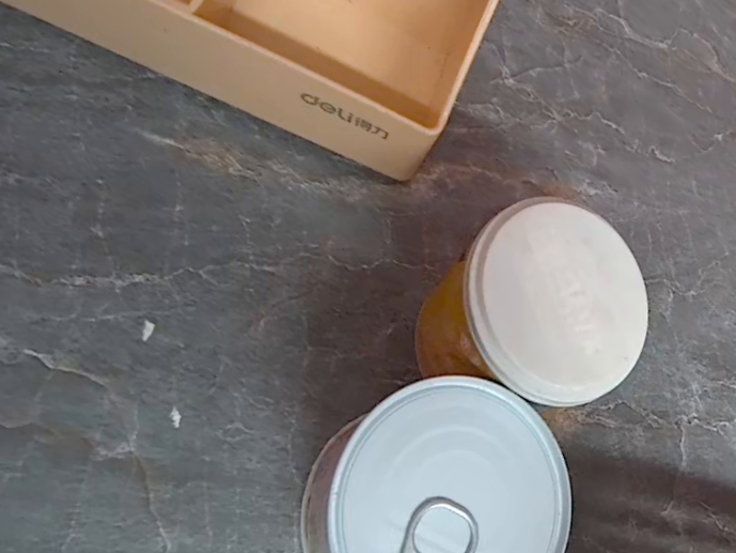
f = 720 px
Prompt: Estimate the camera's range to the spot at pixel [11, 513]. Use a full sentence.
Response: The spot at pixel [11, 513] is at a depth of 26.0 centimetres.

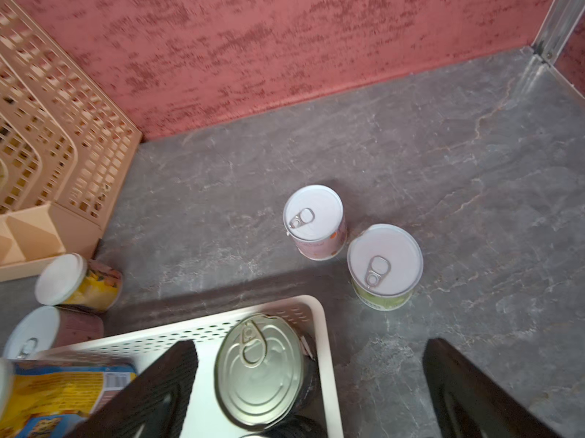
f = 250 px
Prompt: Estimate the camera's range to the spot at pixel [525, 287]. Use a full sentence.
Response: The spot at pixel [525, 287] is at a depth of 25.5 centimetres.

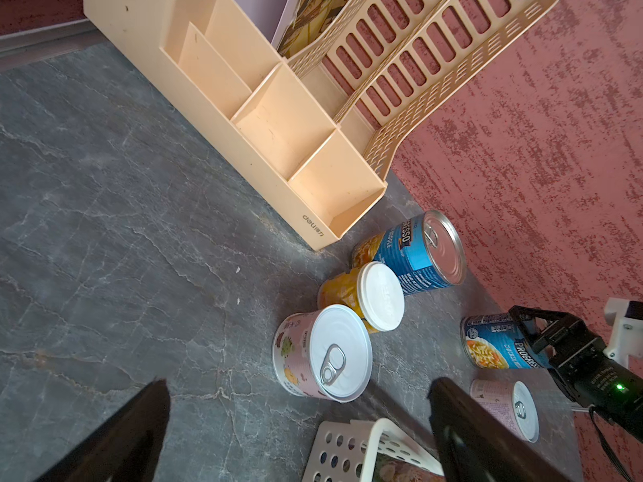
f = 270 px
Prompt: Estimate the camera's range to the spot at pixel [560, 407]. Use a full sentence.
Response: The spot at pixel [560, 407] is at a depth of 70.1 centimetres.

